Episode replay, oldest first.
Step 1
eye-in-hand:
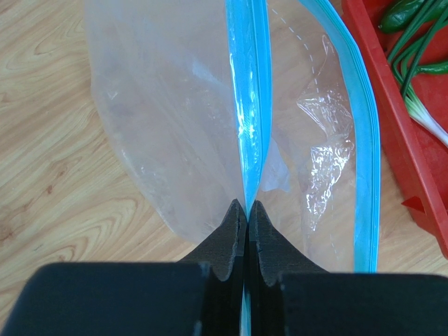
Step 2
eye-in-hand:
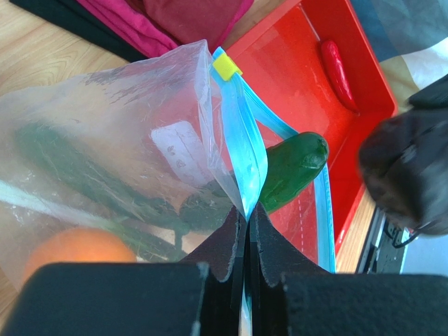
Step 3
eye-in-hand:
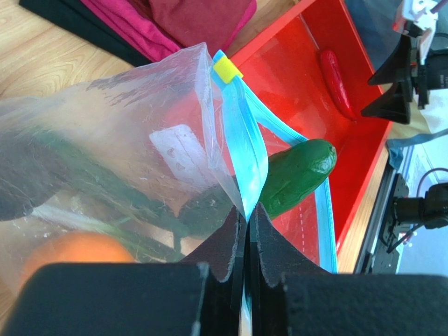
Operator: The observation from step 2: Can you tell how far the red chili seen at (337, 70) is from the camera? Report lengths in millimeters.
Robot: Approximately 552 mm
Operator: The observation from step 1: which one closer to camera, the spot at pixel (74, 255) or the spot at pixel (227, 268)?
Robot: The spot at pixel (227, 268)
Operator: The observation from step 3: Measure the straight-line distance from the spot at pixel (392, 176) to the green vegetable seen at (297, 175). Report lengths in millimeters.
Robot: Approximately 623 mm
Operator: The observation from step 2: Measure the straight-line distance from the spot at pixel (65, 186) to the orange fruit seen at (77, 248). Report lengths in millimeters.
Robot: Approximately 52 mm
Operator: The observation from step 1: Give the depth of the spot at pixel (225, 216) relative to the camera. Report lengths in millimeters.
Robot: Approximately 120 mm
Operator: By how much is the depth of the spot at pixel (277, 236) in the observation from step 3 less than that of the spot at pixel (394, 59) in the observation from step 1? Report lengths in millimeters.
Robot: 209 mm
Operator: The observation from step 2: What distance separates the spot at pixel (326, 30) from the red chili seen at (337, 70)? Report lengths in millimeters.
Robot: Approximately 75 mm
